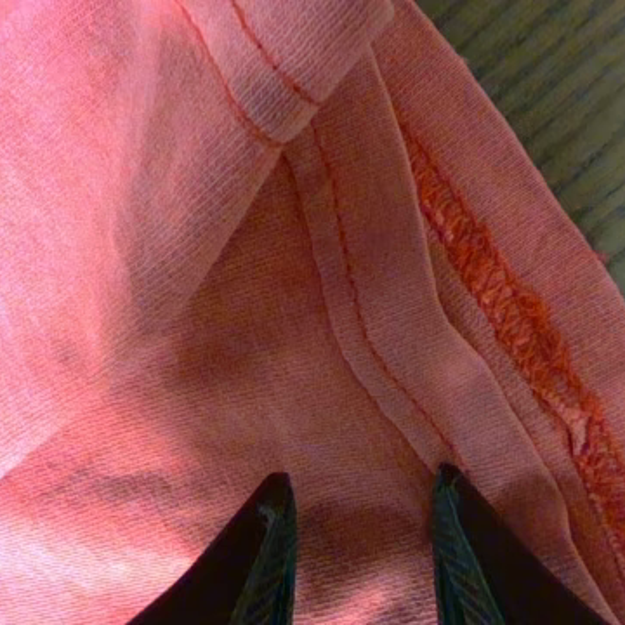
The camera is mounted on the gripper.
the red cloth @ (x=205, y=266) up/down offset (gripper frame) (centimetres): up 3.9
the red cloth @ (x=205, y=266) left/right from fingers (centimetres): left 2.6
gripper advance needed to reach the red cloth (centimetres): 1.5
